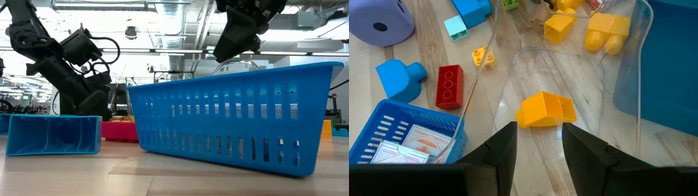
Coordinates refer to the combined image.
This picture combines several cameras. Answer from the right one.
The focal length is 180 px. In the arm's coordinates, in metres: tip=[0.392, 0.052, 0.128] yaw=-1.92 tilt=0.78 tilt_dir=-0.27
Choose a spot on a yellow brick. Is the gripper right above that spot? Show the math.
Yellow brick: at (546, 110)
Spot straight below the gripper: (538, 155)
Gap right in the picture ≈ 0.009 m
Gap up in the picture ≈ 0.042 m
Picture right, in the arm's axes = (cos(yaw), sin(yaw)) = (cos(-1.92), sin(-1.92)) = (-0.342, -0.940)
Picture up, in the arm's axes = (-sin(yaw), cos(yaw)) = (0.940, -0.342)
Move = gap right × picture right + gap up × picture up = 0.009 × (-0.342, -0.940) + 0.042 × (0.940, -0.342) = (0.036, -0.023) m
New position = tip + move = (0.392, 0.052) + (0.036, -0.023) = (0.428, 0.029) m
Length of the move = √(0.036² + (-0.023)²) = 0.043 m
Lined up (within 0.02 m)? 0.043 ≥ 0.02, so no
